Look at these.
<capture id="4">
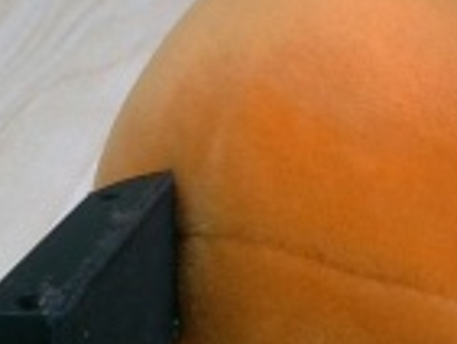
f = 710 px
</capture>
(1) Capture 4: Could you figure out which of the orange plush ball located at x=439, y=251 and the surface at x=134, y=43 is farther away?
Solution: Checking the orange plush ball located at x=439, y=251 against the surface at x=134, y=43, the farther from the camera turns out to be the surface at x=134, y=43.
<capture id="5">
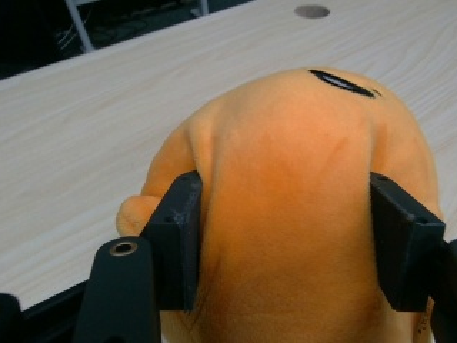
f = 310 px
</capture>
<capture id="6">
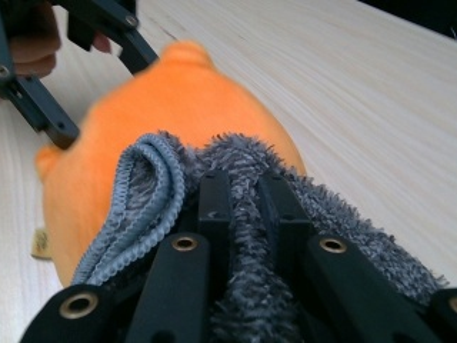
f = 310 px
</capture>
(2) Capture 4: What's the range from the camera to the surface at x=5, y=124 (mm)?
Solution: Measured from the camera, the surface at x=5, y=124 is 212 millimetres away.
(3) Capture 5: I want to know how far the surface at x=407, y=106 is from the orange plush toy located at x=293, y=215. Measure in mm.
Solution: Measured point to point, the surface at x=407, y=106 and the orange plush toy located at x=293, y=215 are 251 millimetres apart.
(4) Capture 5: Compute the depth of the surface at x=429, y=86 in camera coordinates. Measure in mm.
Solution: The surface at x=429, y=86 lies at roughly 289 millimetres from the camera.
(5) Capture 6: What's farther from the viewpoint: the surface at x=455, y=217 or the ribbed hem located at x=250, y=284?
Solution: Checking the surface at x=455, y=217 against the ribbed hem located at x=250, y=284, the farther from the camera turns out to be the surface at x=455, y=217.
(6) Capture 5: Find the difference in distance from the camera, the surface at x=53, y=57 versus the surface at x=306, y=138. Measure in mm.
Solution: The range offset of the surface at x=53, y=57 beyond the surface at x=306, y=138 is 1395 millimetres.
